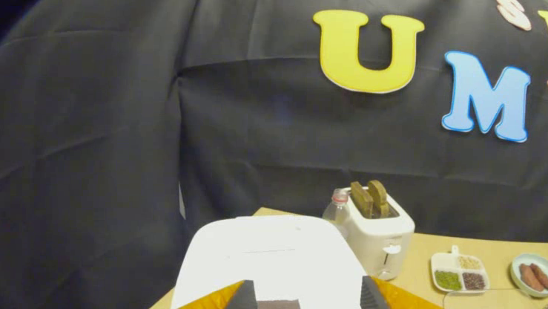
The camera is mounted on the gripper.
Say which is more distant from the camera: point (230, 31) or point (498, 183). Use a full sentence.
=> Of point (230, 31) and point (498, 183), the one sitting further away is point (230, 31).
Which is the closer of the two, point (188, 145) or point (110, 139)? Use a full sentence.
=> Looking at point (188, 145) and point (110, 139), what sits nearer the lens is point (110, 139).
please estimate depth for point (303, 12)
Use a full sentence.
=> Point (303, 12) lies at roughly 69.4 cm from the camera.
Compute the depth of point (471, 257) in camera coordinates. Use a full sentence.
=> The depth of point (471, 257) is 44.2 cm.
